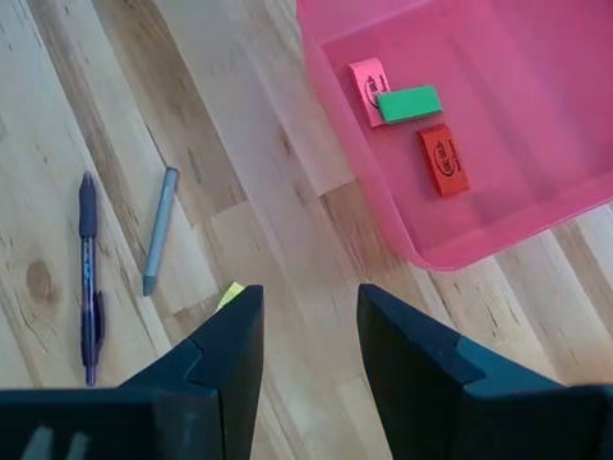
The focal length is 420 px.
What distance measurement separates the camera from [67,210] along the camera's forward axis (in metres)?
0.278

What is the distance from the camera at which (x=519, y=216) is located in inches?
11.66

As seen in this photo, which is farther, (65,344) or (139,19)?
(139,19)

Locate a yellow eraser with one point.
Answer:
[231,297]

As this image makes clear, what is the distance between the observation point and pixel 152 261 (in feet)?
0.893

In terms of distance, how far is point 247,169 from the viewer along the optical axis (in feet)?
0.953

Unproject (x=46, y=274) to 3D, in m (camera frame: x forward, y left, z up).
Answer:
(0.271, 0.179, -0.030)

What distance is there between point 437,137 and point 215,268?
0.581ft

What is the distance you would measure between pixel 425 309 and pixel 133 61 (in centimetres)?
27.3

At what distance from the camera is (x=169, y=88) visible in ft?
0.971

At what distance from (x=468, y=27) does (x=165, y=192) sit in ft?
0.821

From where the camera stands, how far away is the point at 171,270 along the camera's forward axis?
27.7cm

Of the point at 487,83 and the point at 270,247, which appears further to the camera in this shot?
the point at 487,83

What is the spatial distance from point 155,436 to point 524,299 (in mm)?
301

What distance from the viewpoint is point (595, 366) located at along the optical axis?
285 mm

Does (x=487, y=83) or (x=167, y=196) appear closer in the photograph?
(x=167, y=196)

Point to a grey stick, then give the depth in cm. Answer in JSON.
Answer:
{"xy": [157, 230], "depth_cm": 27.6}

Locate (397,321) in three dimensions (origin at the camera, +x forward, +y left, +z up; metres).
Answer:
(0.084, -0.018, -0.018)

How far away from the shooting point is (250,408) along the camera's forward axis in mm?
82

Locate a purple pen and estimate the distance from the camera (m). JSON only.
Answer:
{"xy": [88, 276], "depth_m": 0.269}
